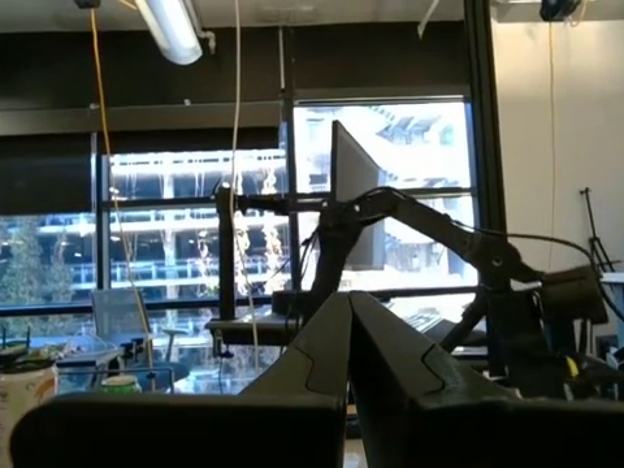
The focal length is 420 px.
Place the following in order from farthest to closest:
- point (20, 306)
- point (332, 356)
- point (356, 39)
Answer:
1. point (356, 39)
2. point (20, 306)
3. point (332, 356)

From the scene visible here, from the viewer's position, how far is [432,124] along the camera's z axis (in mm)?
3738

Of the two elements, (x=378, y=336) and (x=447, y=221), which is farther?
(x=447, y=221)

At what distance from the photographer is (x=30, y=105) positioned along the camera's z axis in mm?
3150

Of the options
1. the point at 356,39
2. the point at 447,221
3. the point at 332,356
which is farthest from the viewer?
the point at 356,39

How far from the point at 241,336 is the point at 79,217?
2631mm

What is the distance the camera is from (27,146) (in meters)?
3.160

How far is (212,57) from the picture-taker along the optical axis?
3377mm

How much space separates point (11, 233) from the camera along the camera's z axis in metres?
3.101

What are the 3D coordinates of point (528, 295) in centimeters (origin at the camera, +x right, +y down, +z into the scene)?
(29.1, 8.3, 57.3)

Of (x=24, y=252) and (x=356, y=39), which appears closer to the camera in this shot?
(x=24, y=252)

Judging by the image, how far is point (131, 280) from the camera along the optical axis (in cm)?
324.0

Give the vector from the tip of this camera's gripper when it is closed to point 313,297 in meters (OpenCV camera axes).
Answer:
(-0.004, 0.090, 0.627)

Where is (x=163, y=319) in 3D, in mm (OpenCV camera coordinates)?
(-1168, 668, 3246)

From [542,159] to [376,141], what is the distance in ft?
4.407

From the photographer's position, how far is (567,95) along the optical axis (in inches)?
137.56

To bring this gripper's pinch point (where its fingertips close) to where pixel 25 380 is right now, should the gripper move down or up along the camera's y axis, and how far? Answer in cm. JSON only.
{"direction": "down", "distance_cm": 12.7}

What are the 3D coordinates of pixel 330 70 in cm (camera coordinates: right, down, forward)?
(15.6, -138.3, 358.3)

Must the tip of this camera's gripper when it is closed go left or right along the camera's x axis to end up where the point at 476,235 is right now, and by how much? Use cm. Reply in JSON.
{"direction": "right", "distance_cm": 22.8}

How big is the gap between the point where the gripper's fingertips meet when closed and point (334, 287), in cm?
62.3

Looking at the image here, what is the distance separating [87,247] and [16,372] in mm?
3111

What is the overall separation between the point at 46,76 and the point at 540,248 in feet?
13.198

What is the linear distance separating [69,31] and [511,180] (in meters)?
3.694

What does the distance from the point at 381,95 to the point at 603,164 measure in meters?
1.890

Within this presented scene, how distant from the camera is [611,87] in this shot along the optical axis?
11.538 feet

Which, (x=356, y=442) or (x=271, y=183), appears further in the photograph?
(x=271, y=183)

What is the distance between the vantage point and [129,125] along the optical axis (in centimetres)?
324.5
